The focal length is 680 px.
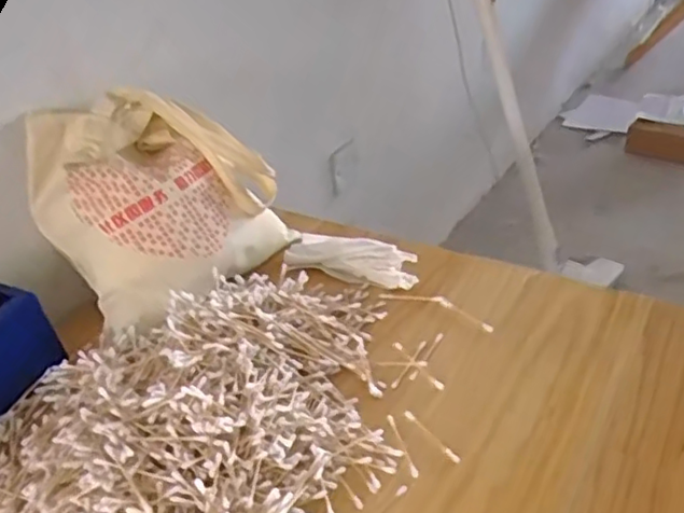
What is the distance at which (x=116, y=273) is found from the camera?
746 mm

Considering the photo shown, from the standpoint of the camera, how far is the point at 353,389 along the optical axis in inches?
26.77

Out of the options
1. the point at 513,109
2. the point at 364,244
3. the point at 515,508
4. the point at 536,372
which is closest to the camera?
the point at 515,508

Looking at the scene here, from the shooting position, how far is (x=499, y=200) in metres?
1.783

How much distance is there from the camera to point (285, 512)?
1.726 feet

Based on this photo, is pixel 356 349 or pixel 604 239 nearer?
pixel 356 349

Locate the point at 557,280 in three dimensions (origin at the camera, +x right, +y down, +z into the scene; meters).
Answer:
(0.250, 0.028, 0.788)

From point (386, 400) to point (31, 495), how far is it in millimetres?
323

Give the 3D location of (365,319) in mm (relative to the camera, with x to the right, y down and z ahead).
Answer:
(26, 70, 758)

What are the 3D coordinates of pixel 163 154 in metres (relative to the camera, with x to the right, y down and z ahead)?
(-0.213, -0.121, 0.808)

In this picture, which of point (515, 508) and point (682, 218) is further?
point (682, 218)

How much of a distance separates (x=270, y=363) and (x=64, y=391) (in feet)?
0.688

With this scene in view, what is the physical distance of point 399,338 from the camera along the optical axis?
0.728 meters

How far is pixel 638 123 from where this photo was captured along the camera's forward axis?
194.5 cm

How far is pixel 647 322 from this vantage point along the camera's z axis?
688mm

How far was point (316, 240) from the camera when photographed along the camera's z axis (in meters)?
0.883

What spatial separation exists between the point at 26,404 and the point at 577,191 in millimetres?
1481

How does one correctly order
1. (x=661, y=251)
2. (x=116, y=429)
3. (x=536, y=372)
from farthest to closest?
(x=661, y=251), (x=536, y=372), (x=116, y=429)

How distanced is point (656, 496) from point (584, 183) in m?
1.398

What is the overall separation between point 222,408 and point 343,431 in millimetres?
110

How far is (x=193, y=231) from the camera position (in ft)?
2.510

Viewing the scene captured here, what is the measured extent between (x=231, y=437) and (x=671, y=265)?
1466mm
